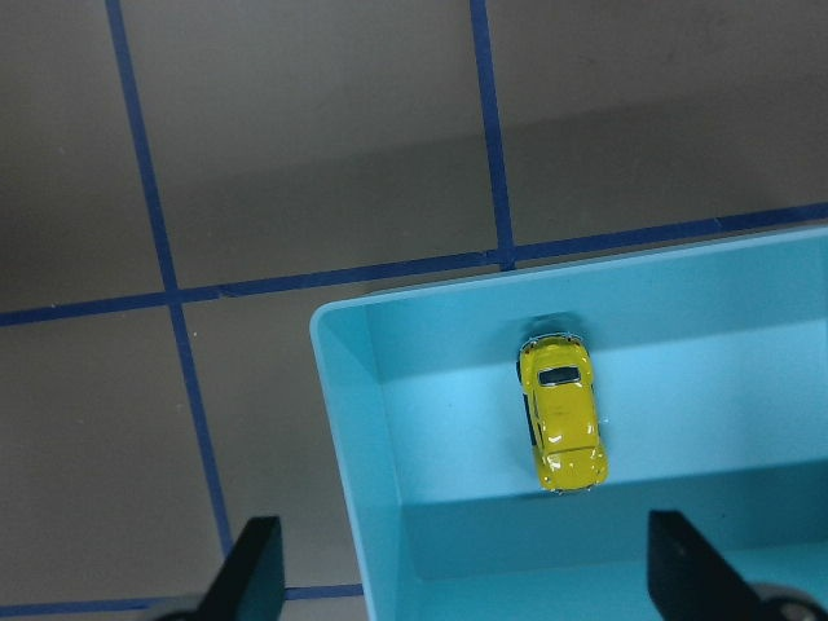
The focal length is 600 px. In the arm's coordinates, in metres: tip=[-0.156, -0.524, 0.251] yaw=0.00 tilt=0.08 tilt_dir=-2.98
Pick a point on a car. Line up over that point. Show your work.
Car: pixel (553, 361)
Going straight down, the gripper lands at: (464, 346)
Offset right in the image ~ 0.057 m
Offset up in the image ~ -0.004 m
Image right, in the arm's axes = (cos(yaw), sin(yaw)) = (cos(0.00), sin(0.00)) = (1.000, 0.000)
Image up, in the arm's axes = (-sin(yaw), cos(yaw)) = (0.000, 1.000)
Move = offset right * image right + offset up * image up = 0.057 * (1.000, 0.000) + (-0.004) * (0.000, 1.000) = (0.057, -0.004) m
Goal = tip + move = (-0.156, -0.524) + (0.057, -0.004) = (-0.099, -0.528) m
Length of the move = sqrt(0.057**2 + (-0.004)**2) = 0.057 m
Already lined up (within 0.02 m)? 0.057 >= 0.02, so no
